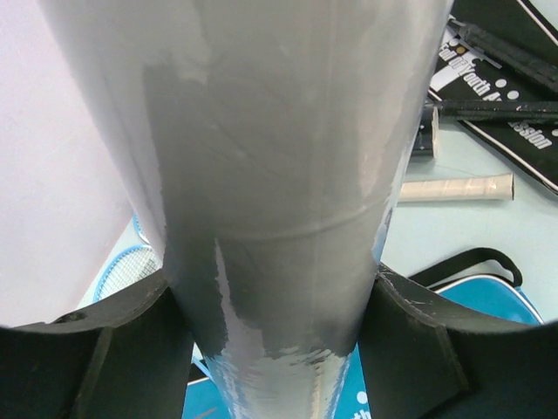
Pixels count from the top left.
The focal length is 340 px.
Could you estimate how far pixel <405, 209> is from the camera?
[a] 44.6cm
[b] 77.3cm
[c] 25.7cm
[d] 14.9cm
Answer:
a
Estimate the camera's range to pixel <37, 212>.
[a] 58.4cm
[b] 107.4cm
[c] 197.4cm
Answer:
a
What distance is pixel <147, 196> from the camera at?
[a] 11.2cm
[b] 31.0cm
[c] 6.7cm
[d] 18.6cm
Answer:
c
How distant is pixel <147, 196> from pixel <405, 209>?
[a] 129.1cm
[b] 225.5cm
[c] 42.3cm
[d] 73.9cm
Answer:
c
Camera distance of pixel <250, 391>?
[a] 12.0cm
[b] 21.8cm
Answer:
a
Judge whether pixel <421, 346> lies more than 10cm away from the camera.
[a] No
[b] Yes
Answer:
a
